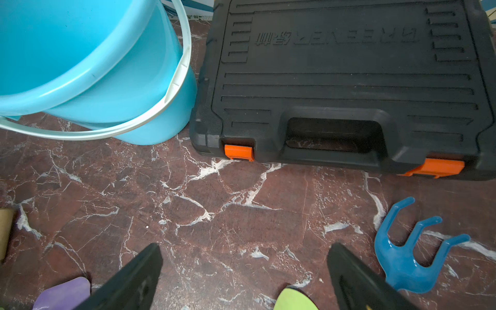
how should u move the fingers to reach the blue fork-rake at (410, 277) (side, height, depth)
Right: 20 centimetres, then down: 13 centimetres, then forward: 7 centimetres
how should u move the fingers to reach the black case at (374, 76) (side, height, depth)
Right: 16 centimetres, then up: 7 centimetres, then forward: 16 centimetres
